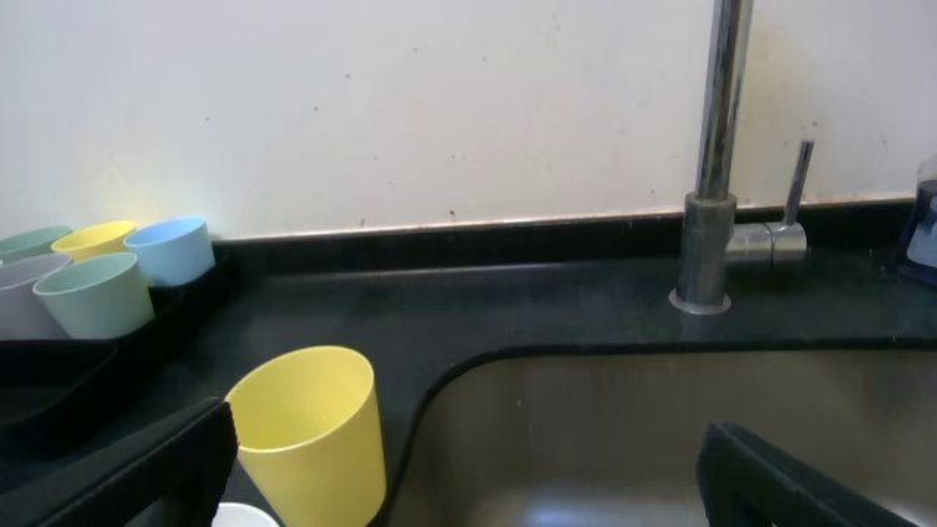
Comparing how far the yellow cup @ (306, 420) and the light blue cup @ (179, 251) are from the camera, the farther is the light blue cup.
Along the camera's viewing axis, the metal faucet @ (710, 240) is 366mm out.
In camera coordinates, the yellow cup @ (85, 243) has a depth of 507mm.
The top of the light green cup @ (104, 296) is 84mm above the work surface.
